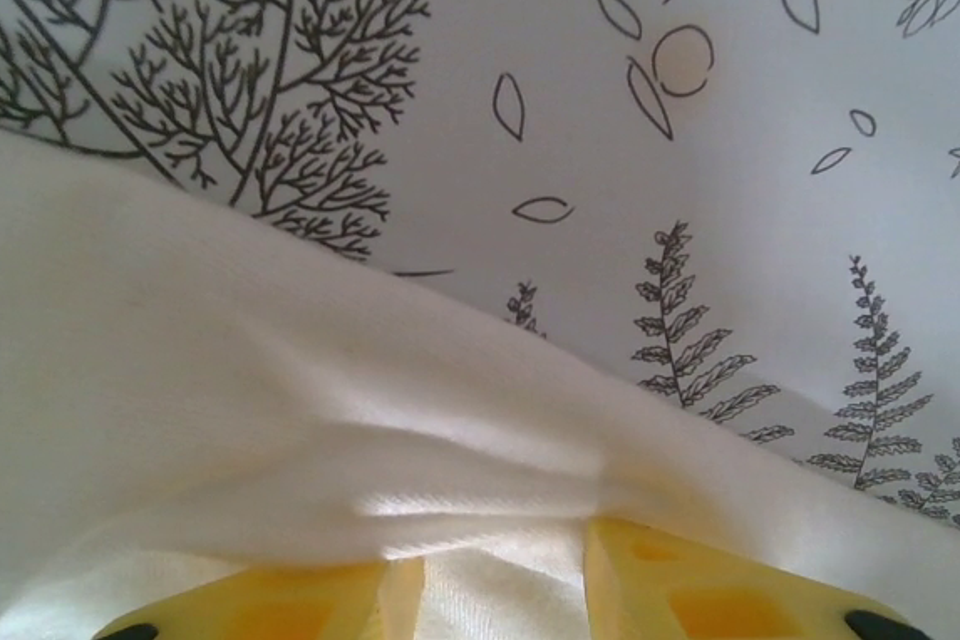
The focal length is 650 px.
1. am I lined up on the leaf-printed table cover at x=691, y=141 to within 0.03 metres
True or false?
False.
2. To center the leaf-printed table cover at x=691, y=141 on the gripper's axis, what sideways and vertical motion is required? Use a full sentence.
The sideways and vertical offset from the gripper's axis to the leaf-printed table cover at x=691, y=141 is 0.022 metres right and 0.057 metres up.
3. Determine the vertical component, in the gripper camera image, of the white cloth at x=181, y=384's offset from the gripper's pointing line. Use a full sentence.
For the arm to point straight at the white cloth at x=181, y=384, its up/down shift in the gripper's own frame is 0.034 metres up.
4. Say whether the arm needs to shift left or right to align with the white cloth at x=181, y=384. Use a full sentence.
The lateral correction needed for the white cloth at x=181, y=384 is to the left.
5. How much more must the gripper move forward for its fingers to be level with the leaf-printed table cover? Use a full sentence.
The approach-axis offset between the TCP and the leaf-printed table cover is 0.006 metres.
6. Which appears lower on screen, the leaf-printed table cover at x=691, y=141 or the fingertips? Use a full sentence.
The fingertips are lower in the photo.
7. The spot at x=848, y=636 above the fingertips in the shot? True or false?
False.
